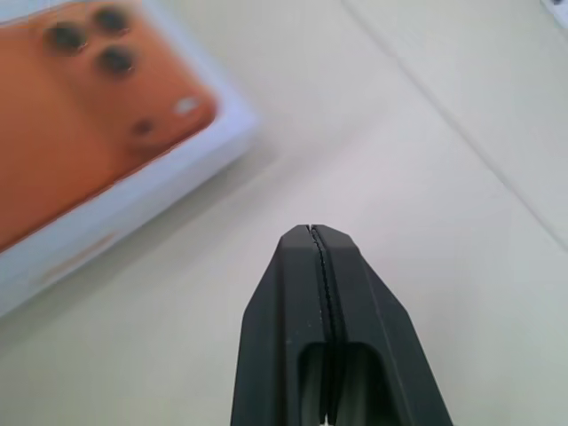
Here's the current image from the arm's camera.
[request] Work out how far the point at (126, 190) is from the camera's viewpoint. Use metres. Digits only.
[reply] 0.130
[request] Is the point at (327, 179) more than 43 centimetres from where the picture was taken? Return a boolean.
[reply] false
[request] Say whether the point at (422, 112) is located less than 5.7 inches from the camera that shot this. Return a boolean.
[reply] false
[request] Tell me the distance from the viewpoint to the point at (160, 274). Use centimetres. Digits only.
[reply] 14.0
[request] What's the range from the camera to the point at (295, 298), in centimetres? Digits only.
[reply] 6.4
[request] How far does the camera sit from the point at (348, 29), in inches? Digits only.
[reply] 9.1
